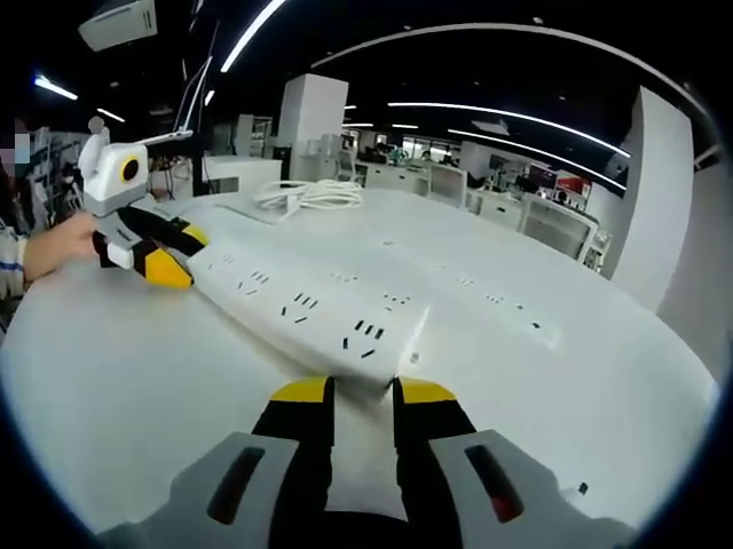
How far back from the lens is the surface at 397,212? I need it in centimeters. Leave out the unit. 56.8
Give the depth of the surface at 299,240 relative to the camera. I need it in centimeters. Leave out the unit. 32.1
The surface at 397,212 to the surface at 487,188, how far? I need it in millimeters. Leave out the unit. 2656
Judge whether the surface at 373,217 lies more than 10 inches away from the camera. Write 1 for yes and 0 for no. 1
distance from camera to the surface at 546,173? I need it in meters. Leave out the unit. 3.428
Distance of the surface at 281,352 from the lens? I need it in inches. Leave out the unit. 5.9
